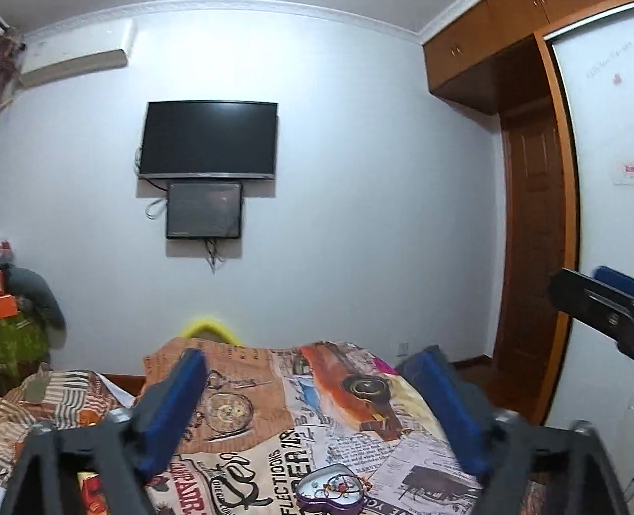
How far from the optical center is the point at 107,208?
4.413ft

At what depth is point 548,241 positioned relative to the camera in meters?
1.597

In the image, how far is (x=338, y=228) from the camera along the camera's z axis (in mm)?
1716

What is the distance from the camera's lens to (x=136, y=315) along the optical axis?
142.1 cm

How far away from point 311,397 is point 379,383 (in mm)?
228

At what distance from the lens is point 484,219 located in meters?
2.035

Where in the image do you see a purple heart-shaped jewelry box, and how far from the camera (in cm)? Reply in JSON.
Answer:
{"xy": [331, 489], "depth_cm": 35.3}

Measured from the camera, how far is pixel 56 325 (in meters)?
1.228

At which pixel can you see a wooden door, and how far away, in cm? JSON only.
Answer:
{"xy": [532, 249], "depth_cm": 174.4}

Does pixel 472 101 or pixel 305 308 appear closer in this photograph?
pixel 305 308

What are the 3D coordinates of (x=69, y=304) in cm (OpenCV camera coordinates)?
(-138.8, 24.4, 128.7)

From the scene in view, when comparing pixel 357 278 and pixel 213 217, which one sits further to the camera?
pixel 357 278

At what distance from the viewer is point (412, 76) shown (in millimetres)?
1802

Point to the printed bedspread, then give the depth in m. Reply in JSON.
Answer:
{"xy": [263, 429], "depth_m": 0.630}

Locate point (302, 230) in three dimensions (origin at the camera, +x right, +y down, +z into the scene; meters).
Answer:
(-0.081, -0.149, 1.657)

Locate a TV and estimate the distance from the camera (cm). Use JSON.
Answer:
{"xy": [208, 139], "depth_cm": 141.9}

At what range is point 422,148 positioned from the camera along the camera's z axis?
1847 mm

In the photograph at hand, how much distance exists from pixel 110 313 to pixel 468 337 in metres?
2.413

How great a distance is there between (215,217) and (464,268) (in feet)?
5.481

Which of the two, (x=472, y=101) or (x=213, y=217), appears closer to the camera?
(x=213, y=217)

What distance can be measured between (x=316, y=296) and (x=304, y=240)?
325 millimetres
